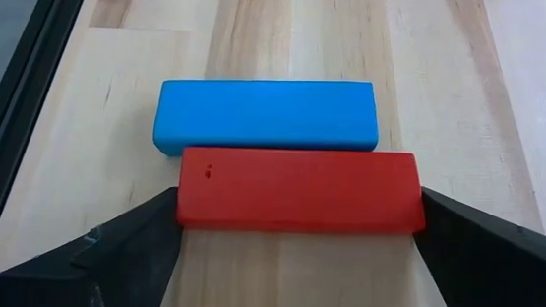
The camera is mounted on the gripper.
Input: How much distance separates the camera from the red block @ (298, 191)?
[A] 13.6 cm
[B] 9.0 cm
[C] 20.6 cm
[D] 31.2 cm
Output: B
Input: Figure out the depth difference between the dark table rail @ (19, 83) and the closer spot at (105, 306)
[A] 9.0 cm
[B] 5.1 cm
Output: B
Input: How much farther from the camera is the spot at (465, 13) than the blue block @ (265, 117)?
[A] 4.7 cm
[B] 3.1 cm
[C] 7.2 cm
[D] 11.1 cm
Output: B
Input: The spot at (325, 240) and the spot at (519, 233): which of them is farther from the lens?
[A] the spot at (325, 240)
[B] the spot at (519, 233)
Output: A
Input: Is the spot at (181, 46) nearer than 8 cm to the camera or not?
[A] No
[B] Yes
Output: A
Input: How far from the camera would you say the spot at (293, 68) is?
[A] 21.3 cm
[B] 11.6 cm
Output: B
